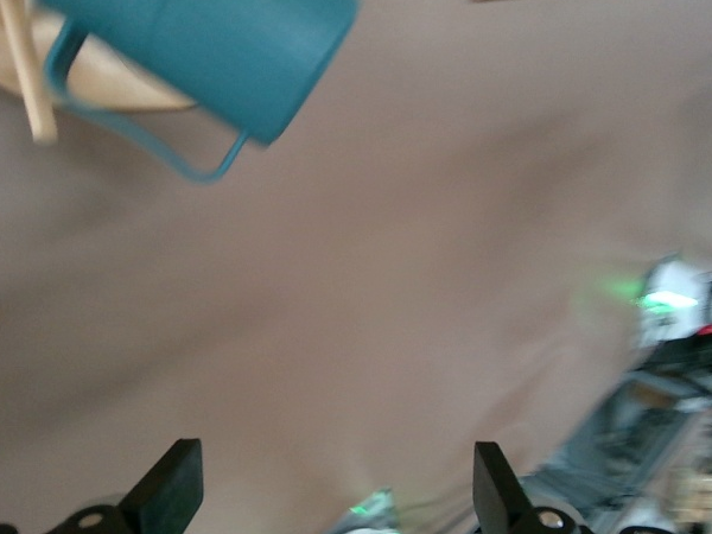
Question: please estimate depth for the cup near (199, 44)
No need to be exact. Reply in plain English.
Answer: The camera is 0.17m from the cup near (199, 44).

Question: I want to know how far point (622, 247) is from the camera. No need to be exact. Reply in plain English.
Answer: Roughly 0.98m from the viewpoint.

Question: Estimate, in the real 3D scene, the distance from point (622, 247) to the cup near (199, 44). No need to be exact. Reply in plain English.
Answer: ~1.03m

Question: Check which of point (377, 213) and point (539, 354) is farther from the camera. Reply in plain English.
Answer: Point (539, 354) is the farther one.

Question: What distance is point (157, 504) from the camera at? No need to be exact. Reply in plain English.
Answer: Approximately 0.12m.

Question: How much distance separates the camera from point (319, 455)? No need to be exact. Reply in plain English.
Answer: 0.59m, roughly.

